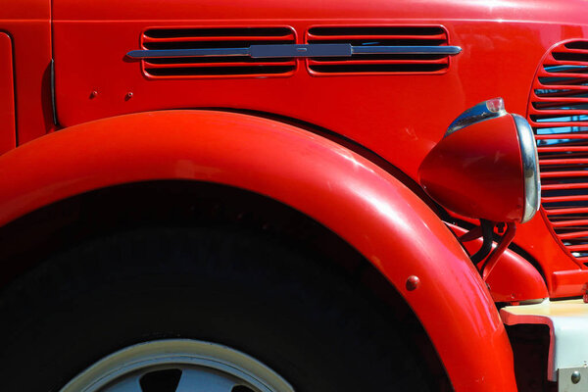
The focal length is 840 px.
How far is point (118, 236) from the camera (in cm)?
146.7
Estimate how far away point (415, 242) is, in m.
1.42
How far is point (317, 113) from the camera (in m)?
1.69
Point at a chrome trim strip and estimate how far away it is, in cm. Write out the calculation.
Position in the image: (294, 52)
Endpoints: (126, 55), (459, 49)
Size in pixels = √((459 − 126)² + (55 − 49)²) = 333 px
Actual size ≈ 66.3 cm
Distance from the camera = focal length × actual size ÷ size in pixels = 840 × 66.3 ÷ 333 = 167.2 cm
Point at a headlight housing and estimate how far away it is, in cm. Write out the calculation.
Position in the image: (485, 166)
Endpoints: (457, 118), (520, 222)
Size in pixels = √((520 − 457)² + (222 − 118)²) = 122 px
Actual size ≈ 21.6 cm
Distance from the camera = focal length × actual size ÷ size in pixels = 840 × 21.6 ÷ 122 = 148.7 cm
